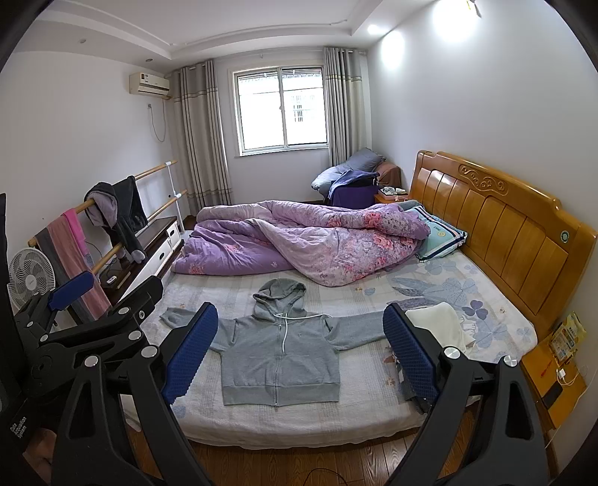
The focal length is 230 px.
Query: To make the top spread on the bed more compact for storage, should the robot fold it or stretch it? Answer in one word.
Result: Fold
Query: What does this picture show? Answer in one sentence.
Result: A bedroom seen from a robot's camera, with two black gripper arms in front of a bed on which a piece of clothing is laid out flat.
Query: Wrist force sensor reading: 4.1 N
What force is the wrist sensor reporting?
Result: 4.1 N
Query: Please tell me the depth of the grey zip-up hoodie seen at x=278, y=359 as seen from the camera. In metres, please. A rough figure will do.
Result: 0.83
Query: Estimate how far from the lens pixel x=419, y=307 is. In metres, please. A rough figure will do.
Result: 0.99
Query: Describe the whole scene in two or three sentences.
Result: This is a bedroom with a large bed that has a carved wooden headboard, a rumpled purple floral quilt and a grey hooded top spread out on the sheet. A window with curtains is in the back wall, and clothes hang on a wooden rack to the left near a fan. Black robot grippers with blue pads reach in from the near edge.
